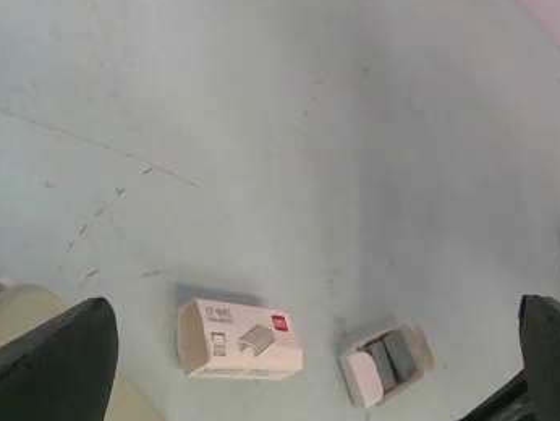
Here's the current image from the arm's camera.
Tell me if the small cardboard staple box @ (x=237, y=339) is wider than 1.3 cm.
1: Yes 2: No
1

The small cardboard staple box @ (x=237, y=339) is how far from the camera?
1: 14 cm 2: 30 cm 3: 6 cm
2

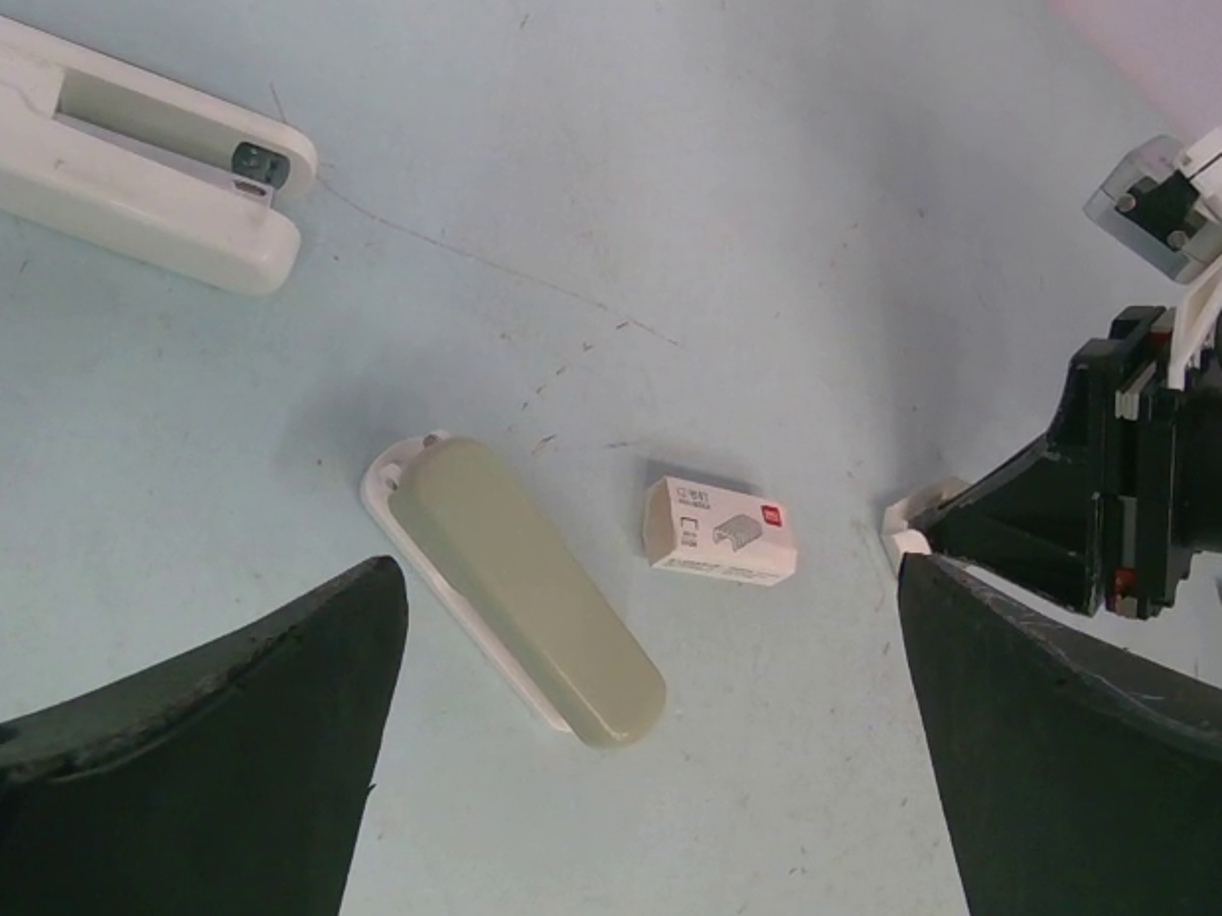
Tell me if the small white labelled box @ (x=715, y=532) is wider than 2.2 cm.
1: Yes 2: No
1

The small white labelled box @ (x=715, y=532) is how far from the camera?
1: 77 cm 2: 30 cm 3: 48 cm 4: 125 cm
2

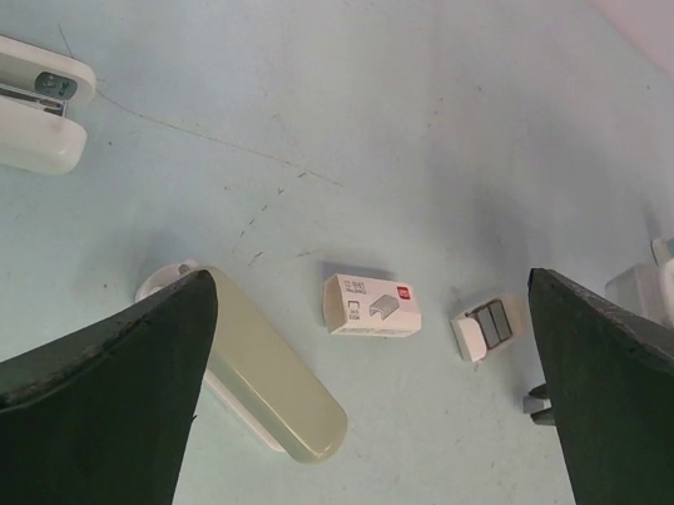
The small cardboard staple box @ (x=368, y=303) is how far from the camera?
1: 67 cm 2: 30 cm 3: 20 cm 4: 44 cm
2

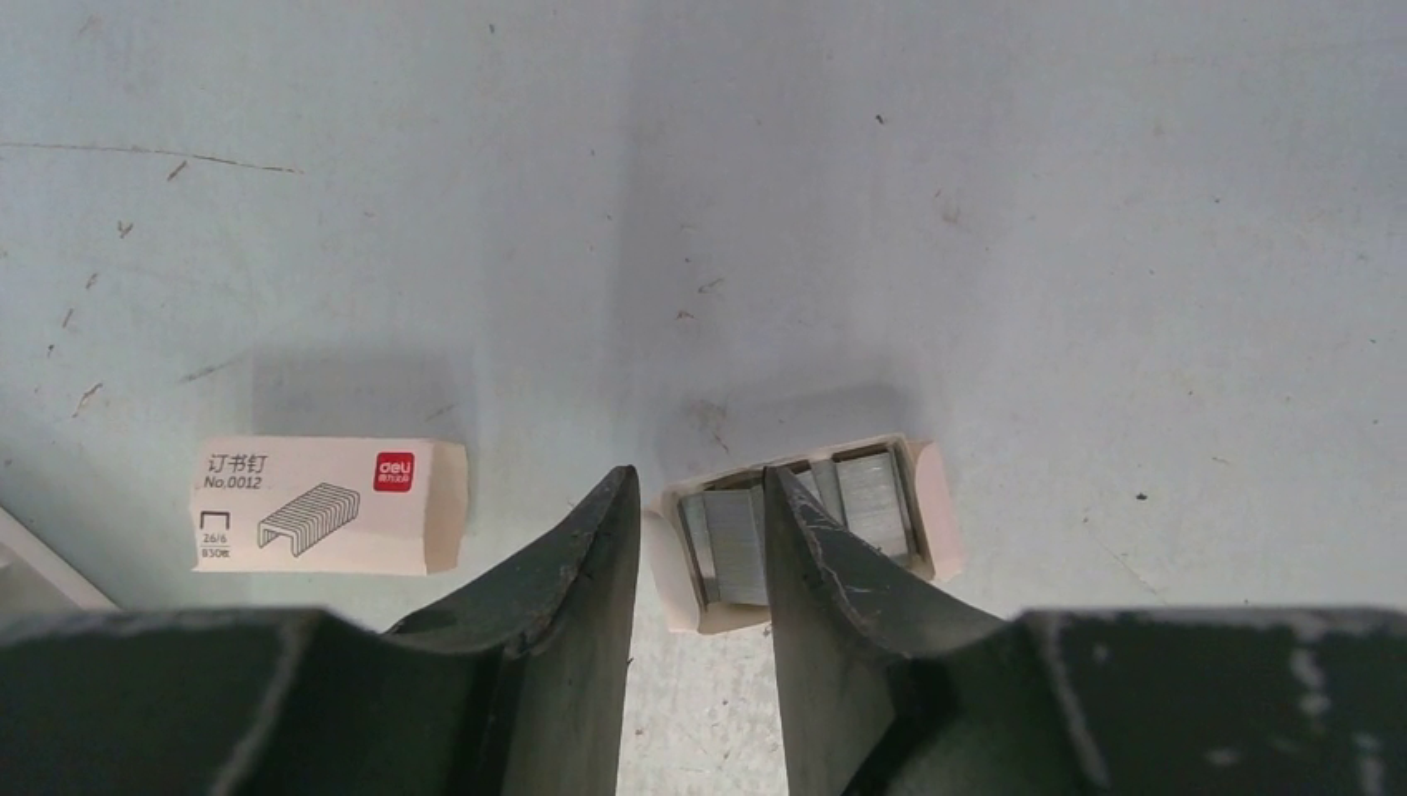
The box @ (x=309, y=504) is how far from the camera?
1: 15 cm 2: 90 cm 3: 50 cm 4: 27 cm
1

